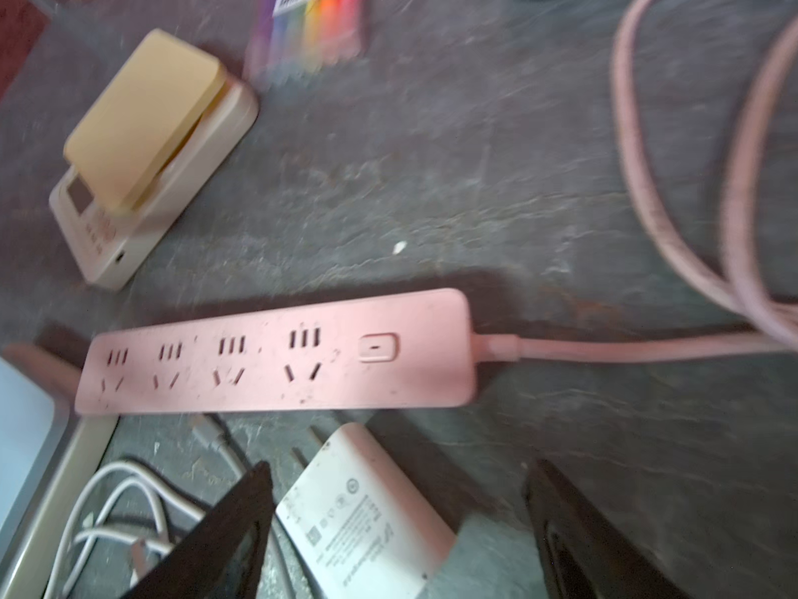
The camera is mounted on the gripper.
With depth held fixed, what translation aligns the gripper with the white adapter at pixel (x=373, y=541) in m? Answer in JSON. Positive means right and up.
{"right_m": -0.01, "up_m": -0.04}
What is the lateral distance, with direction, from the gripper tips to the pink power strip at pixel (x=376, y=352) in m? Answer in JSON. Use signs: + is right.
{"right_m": -0.01}
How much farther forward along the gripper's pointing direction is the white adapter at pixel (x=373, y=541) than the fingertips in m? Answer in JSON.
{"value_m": 0.01}
